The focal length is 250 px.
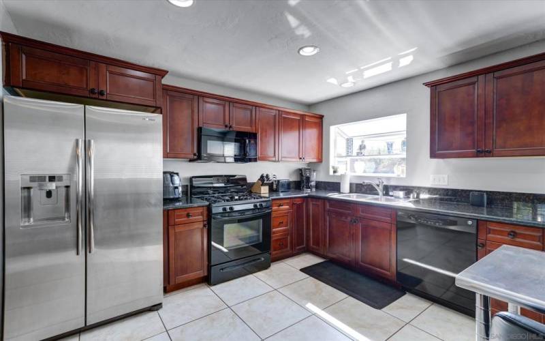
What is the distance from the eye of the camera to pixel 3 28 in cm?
182

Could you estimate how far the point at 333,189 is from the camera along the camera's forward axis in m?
4.22

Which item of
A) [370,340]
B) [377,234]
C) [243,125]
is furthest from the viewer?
[243,125]

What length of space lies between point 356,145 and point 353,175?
0.51 metres

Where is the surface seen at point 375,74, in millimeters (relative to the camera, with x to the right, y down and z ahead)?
(1260, -1169, 3090)

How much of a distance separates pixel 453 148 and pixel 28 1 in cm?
372

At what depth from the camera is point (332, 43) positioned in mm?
2322

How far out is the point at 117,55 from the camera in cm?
258

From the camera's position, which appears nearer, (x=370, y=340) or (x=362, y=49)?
(x=370, y=340)

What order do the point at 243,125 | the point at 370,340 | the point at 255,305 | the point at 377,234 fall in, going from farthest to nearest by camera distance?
the point at 243,125, the point at 377,234, the point at 255,305, the point at 370,340

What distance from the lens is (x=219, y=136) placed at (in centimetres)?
321

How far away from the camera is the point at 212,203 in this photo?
2.79m

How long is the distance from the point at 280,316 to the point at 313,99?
331 centimetres

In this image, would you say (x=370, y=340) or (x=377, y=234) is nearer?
(x=370, y=340)

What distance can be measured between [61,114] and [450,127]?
348 centimetres

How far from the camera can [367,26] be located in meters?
2.04

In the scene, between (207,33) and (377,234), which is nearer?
(207,33)

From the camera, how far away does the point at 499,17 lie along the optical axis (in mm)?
1912

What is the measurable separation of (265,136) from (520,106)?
2.72 meters

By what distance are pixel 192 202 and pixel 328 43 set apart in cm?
212

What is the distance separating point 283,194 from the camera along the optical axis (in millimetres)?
3613

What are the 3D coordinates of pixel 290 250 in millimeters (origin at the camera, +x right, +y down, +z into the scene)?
(255, 1131, 3576)

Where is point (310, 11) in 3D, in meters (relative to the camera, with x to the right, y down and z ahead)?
(0.28, -1.16, 1.86)
